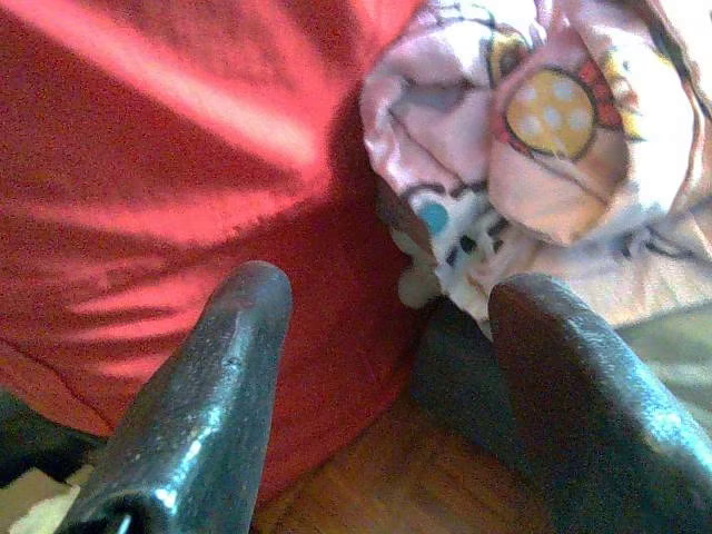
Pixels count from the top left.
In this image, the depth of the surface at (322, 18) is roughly 23.7 centimeters.
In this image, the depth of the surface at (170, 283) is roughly 27.8 centimeters.
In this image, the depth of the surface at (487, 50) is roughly 33.2 centimeters.
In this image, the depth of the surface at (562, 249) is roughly 29.6 centimeters.
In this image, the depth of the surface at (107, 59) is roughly 15.3 centimeters.
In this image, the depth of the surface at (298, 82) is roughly 25.8 centimeters.
